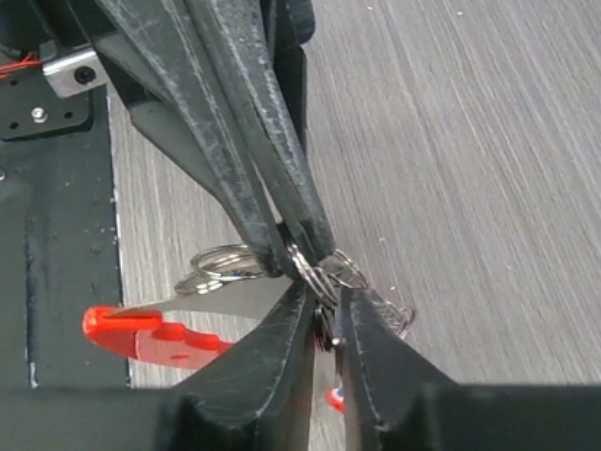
What is the Euclidean distance between pixel (51, 189) and pixel (556, 207)?
Options: 0.22 metres | 0.35 metres | 0.56 metres
0.35 metres

Along the viewing direction, how far away is pixel (45, 170)?
Options: 0.15 metres | 0.69 metres | 0.42 metres | 0.25 metres
0.42 metres

Which object lies further away from the lens, pixel (323, 248) or pixel (456, 346)?
Options: pixel (456, 346) | pixel (323, 248)
pixel (456, 346)

For this image, is pixel (5, 349) less than 0.3 metres away from the camera?
Options: Yes | No
No

What distance separates pixel (51, 189) from the camera?
Options: 0.26 metres | 0.41 metres | 1.04 metres | 0.65 metres
0.41 metres

Find the distance between pixel (92, 194) and the camera.
Options: 0.24 metres | 0.41 metres
0.41 metres

